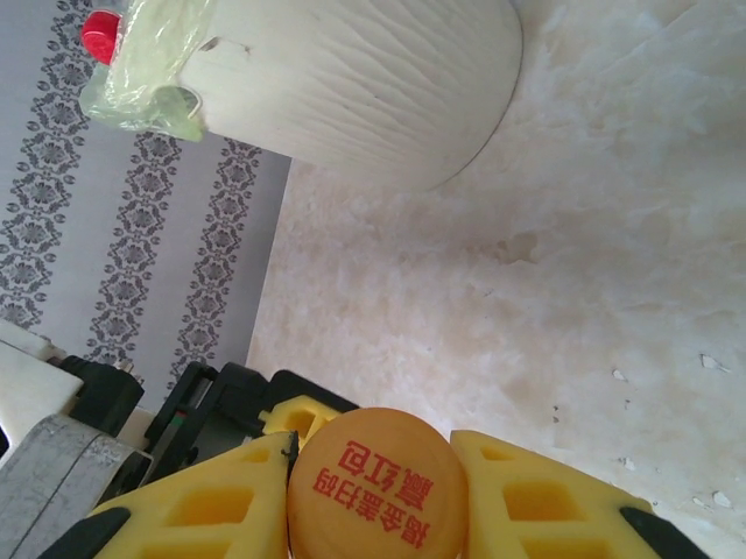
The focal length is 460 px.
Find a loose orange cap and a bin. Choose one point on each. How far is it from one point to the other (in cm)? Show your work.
Loose orange cap: at (379, 490), depth ≈ 7.8 cm
Bin: at (351, 82), depth ≈ 33.9 cm
Difference in the image plane ≈ 18.6 cm
Depth difference = 33.9 − 7.8 = 26.1 cm
Total distance = √(difference in the image plane² + depth difference²) = √(18.6² + 26.1²) = 32.0 cm
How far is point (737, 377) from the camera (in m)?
0.246
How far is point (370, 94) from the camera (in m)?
0.352
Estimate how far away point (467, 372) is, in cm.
39.6
